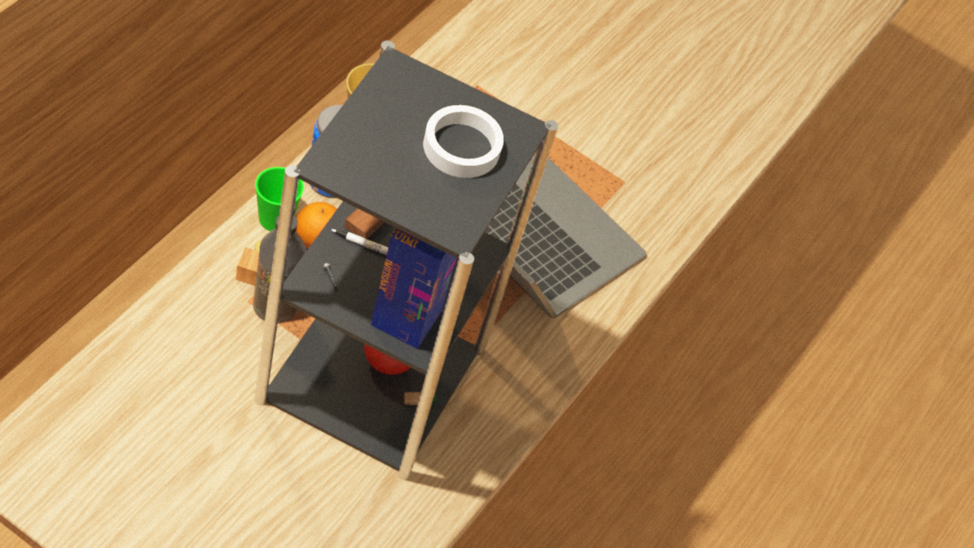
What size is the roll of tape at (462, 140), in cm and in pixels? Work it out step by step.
Physical size ≈ 9.2 cm
Opposite edges: (426, 132), (500, 150)
Size in the image = √((500 - 426)² + (150 - 132)²) = 76 px
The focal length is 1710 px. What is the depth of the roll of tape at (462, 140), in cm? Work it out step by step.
Distance from the camera = focal length × physical size / size in the image = 1710 × 9.2 / 76 = 207.0 cm
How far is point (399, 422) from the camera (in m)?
2.44
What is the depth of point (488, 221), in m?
2.03
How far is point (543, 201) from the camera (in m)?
2.73
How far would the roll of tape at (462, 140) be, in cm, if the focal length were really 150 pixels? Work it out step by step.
Distance from the camera = focal length × physical size / size in the image = 150 × 9.2 / 76 = 18.2 cm
